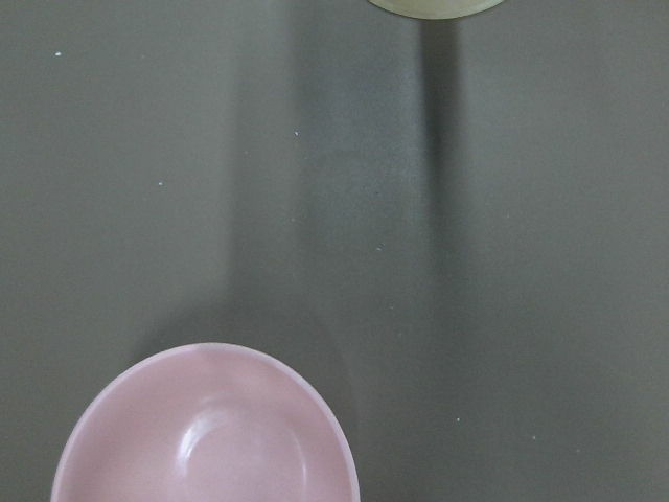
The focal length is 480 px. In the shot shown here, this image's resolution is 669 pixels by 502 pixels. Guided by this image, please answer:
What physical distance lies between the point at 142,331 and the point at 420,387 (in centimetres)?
16.4

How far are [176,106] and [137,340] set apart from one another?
0.500ft

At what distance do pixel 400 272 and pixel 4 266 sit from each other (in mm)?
246

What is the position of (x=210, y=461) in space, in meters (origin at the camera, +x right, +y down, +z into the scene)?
(-0.068, 0.115, 0.261)

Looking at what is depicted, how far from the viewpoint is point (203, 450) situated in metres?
0.263

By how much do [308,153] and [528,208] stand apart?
13.6 centimetres

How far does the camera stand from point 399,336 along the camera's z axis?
272 millimetres

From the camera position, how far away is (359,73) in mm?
314

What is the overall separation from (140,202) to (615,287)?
0.935 ft

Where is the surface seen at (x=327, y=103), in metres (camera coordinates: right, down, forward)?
(-0.005, -0.094, 0.311)

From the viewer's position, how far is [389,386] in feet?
0.872

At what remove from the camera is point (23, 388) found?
0.282m

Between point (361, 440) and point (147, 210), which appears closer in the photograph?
point (361, 440)

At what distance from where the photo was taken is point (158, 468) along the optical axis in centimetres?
25.7

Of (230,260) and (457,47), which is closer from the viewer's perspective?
(230,260)

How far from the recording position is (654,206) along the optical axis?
27.7cm

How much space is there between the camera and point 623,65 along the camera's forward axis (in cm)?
30.0

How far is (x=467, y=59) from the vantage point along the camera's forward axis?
1.018 feet

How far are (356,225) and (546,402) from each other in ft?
0.465

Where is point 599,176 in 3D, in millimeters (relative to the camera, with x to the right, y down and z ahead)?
(155, -43, 285)

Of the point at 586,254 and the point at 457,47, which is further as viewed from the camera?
the point at 457,47
